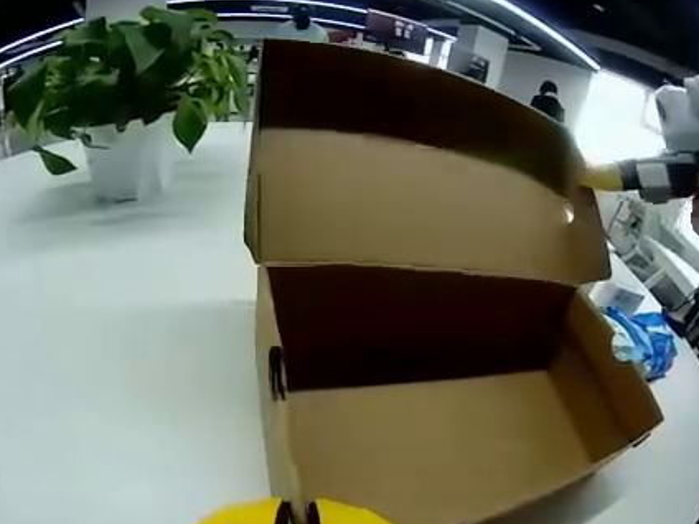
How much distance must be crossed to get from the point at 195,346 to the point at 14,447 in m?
0.170

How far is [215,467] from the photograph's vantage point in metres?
0.172

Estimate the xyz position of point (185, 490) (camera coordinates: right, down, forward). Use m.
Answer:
(-0.094, 0.130, 0.153)

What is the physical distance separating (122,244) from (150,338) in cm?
16.9

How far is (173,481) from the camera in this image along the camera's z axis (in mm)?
155

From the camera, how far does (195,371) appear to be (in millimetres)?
228

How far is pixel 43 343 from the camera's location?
20.9 cm

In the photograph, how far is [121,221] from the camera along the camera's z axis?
1.272ft

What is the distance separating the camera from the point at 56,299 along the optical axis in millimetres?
253

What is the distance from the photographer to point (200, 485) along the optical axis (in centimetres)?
15.9

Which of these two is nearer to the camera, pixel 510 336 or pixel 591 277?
pixel 510 336

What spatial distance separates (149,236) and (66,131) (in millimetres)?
218

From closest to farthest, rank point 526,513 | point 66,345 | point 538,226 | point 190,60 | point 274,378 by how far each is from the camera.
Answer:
point 274,378 → point 526,513 → point 66,345 → point 538,226 → point 190,60

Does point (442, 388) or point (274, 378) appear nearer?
point (274, 378)

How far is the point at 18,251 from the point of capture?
0.303 m

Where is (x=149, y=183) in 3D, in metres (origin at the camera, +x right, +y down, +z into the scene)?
(-0.286, -0.131, 0.446)

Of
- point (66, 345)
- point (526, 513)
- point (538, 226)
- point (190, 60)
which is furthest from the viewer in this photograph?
point (190, 60)

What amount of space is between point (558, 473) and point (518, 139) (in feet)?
0.947

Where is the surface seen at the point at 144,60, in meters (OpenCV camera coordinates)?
(-0.201, -0.234, 0.281)

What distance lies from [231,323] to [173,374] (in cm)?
7.0

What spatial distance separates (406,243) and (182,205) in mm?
339

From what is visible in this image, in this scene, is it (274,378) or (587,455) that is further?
(587,455)

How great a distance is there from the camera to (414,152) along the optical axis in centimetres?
27.2
